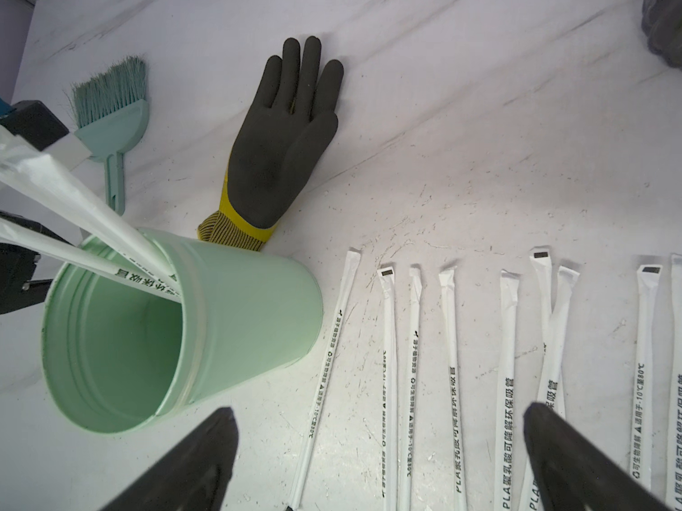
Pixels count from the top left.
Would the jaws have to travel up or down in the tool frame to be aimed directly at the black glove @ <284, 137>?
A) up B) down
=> A
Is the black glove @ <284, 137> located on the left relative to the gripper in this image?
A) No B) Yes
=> B
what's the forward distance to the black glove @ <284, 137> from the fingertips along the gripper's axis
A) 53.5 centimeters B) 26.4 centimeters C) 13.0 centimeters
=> B
